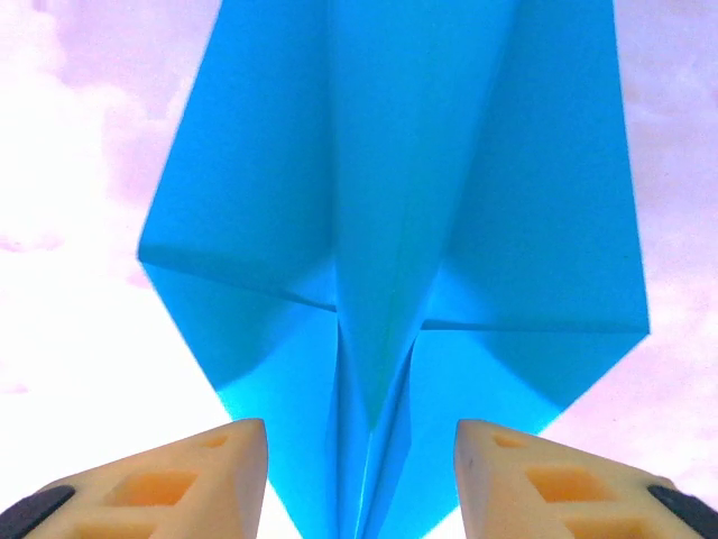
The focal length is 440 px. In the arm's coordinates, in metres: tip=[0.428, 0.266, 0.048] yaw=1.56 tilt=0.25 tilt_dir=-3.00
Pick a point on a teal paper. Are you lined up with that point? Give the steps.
Teal paper: pixel (467, 212)
Spot straight below the gripper: (363, 415)
Offset right in the picture ≈ 0.024 m
Offset up in the picture ≈ 0.046 m
Picture right, in the arm's axes = (cos(yaw), sin(yaw)) = (cos(1.56), sin(1.56)) = (0.011, 1.000)
Picture up, in the arm's axes = (-sin(yaw), cos(yaw)) = (-1.000, 0.011)
Move = offset right · picture right + offset up · picture up = 0.024 · (0.011, 1.000) + 0.046 · (-1.000, 0.011) = (-0.046, 0.025) m
Target = tip + move = (0.428, 0.266) + (-0.046, 0.025) = (0.382, 0.291) m
Distance to move = √((-0.046)² + 0.025²) = 0.052 m
Lined up (within 0.02 m)? 0.052 ≥ 0.02, so no
